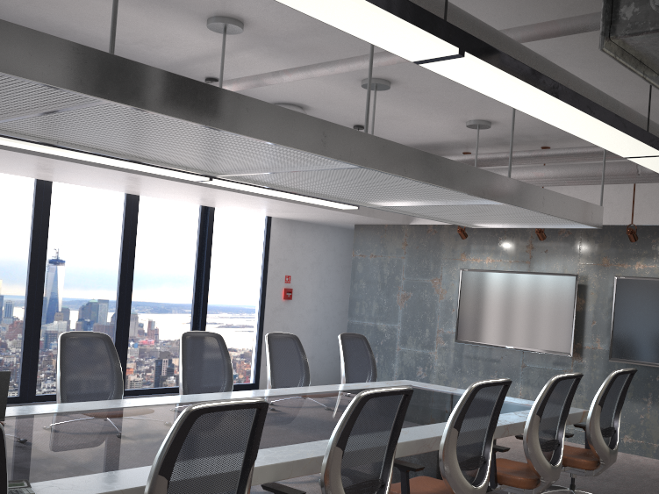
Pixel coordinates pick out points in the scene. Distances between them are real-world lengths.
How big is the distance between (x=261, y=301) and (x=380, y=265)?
1810 millimetres

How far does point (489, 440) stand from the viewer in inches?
176

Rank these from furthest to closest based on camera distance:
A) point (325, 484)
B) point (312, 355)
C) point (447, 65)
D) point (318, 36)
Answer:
point (312, 355) → point (318, 36) → point (325, 484) → point (447, 65)

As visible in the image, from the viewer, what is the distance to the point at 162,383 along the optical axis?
10158 millimetres

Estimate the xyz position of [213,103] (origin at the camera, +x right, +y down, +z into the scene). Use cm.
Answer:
(-53, -66, 364)

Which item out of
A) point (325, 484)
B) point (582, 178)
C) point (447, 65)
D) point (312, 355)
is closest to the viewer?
point (447, 65)

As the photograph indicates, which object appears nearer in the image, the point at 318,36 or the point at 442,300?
the point at 318,36

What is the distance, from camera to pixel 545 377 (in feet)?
30.0

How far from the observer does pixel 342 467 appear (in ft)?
11.8

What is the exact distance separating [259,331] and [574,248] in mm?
4637

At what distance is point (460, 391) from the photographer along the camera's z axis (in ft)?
22.5

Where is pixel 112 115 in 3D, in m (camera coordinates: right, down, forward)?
(-0.99, -0.60, 3.64)

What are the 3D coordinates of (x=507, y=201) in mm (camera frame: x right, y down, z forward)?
(1291, -330, 5610)

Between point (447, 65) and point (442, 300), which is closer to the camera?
point (447, 65)

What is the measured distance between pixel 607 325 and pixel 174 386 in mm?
5526

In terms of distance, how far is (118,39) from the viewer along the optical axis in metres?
6.01

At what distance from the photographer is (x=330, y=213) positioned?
33.0ft

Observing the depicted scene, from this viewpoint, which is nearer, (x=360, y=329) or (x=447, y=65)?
(x=447, y=65)

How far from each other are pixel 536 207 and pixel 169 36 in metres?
3.03

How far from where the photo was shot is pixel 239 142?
4084 millimetres

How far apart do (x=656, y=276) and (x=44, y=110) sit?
689 centimetres

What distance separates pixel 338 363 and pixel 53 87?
387 inches

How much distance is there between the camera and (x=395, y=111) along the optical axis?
25.0 ft
